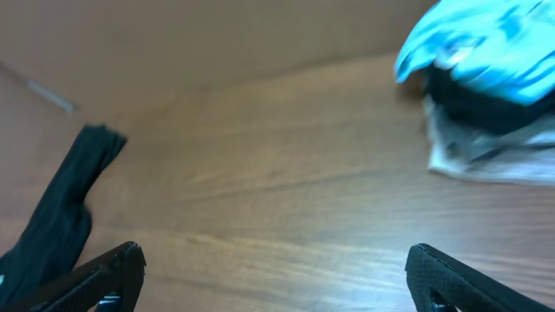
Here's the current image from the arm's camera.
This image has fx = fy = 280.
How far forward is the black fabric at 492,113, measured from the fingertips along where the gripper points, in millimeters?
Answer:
222
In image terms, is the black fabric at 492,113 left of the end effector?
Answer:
no
